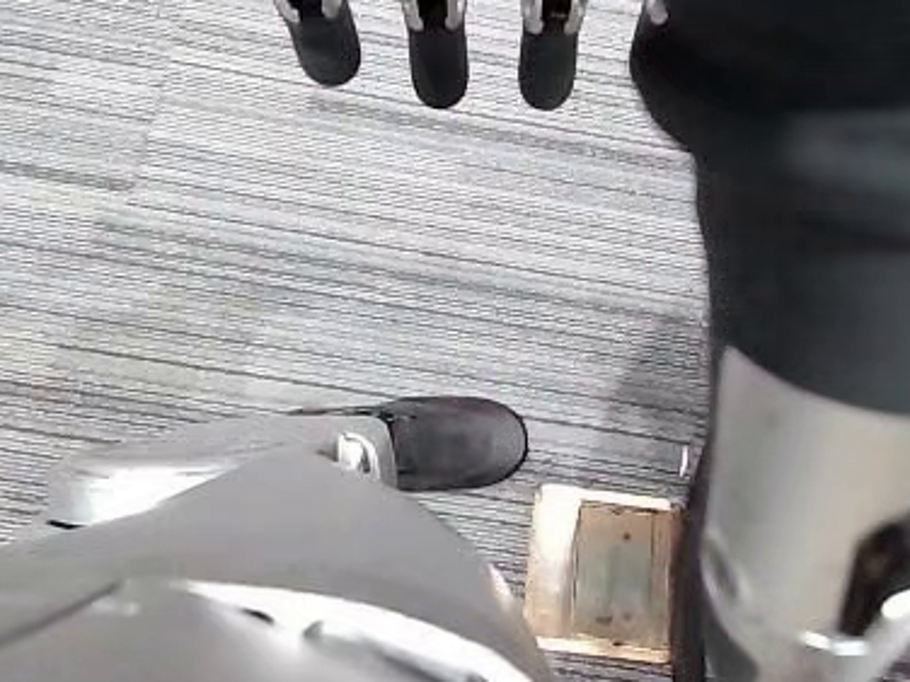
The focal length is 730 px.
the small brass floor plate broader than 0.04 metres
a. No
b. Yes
b.
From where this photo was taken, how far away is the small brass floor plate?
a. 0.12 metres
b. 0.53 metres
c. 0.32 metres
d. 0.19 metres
b.
